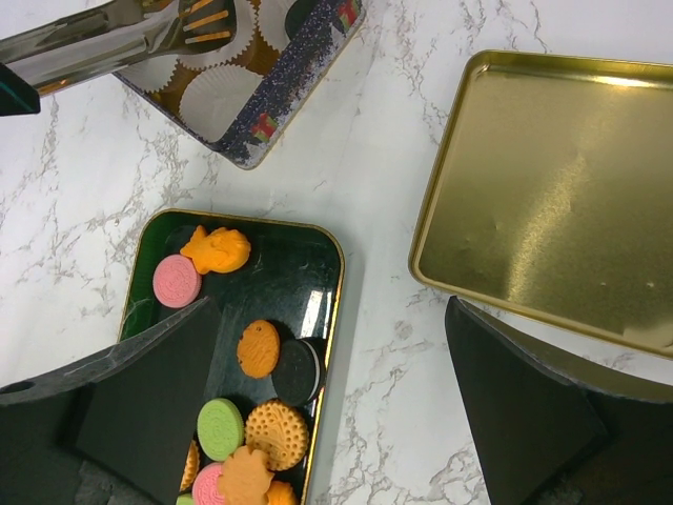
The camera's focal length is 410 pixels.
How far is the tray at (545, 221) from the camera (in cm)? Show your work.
Actual size ~ 17.8 cm
Edge pixels: (540, 320), (562, 56)
Size in pixels = sqrt((562 - 540)**2 + (320 - 56)**2) = 265 px
Depth = focal length * actual size / size in pixels = 410 * 17.8 / 265 = 27.5 cm
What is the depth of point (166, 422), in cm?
10.6
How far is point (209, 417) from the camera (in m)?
0.308
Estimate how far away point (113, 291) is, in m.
0.375
